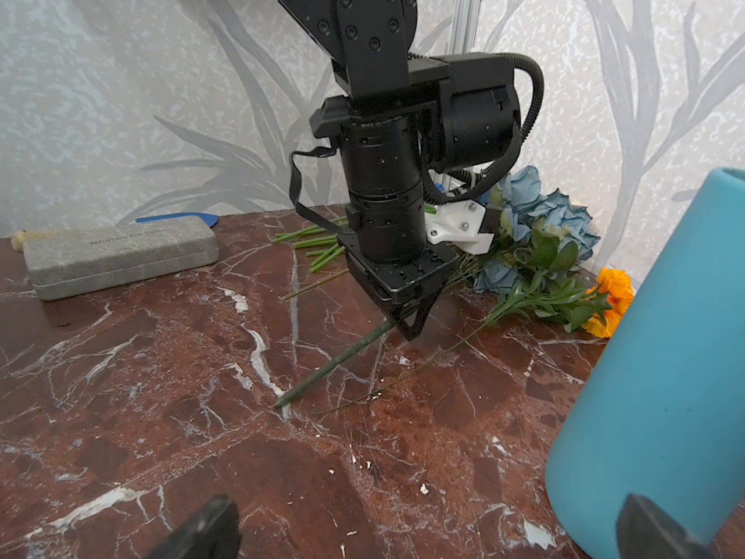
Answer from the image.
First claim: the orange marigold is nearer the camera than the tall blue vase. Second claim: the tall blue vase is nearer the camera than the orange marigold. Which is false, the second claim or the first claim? the first claim
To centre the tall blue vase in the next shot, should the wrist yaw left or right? right
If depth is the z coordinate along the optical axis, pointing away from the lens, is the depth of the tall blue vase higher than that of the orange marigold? no
